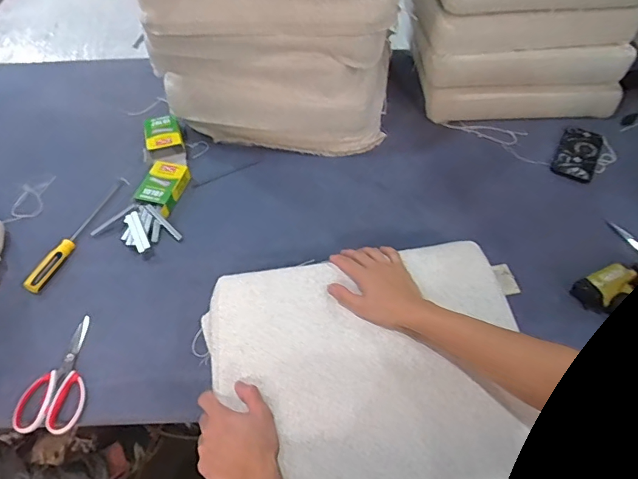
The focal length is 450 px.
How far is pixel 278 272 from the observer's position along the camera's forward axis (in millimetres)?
758

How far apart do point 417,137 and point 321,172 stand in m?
0.261

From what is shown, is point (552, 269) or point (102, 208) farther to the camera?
point (102, 208)

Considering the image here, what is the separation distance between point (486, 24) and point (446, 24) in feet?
0.274

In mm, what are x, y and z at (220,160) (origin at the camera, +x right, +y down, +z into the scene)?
(-226, -182, 1046)

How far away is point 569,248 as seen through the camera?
0.872 meters

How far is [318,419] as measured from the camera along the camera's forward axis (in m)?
0.612

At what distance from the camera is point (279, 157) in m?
1.020

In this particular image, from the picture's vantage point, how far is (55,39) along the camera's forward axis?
1.721m

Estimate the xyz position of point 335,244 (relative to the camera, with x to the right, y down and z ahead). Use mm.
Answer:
(31, 10, 884)

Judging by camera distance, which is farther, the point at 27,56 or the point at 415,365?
the point at 27,56

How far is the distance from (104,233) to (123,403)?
366 millimetres

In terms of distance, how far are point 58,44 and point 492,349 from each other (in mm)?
1877

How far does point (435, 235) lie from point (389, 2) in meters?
0.434

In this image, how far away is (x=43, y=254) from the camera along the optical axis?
35.73 inches

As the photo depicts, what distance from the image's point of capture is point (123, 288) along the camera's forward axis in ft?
2.804

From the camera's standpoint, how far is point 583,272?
2.733ft

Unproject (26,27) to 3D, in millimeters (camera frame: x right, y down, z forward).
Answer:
(-1158, -840, 1795)

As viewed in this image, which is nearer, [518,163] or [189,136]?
[518,163]

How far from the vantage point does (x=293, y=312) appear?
0.696 metres

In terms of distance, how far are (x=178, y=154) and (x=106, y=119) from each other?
11.10 inches

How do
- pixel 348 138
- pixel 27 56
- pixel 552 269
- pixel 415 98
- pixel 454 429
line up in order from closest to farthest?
pixel 454 429, pixel 552 269, pixel 348 138, pixel 415 98, pixel 27 56

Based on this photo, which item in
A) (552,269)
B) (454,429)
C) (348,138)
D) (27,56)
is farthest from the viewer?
(27,56)
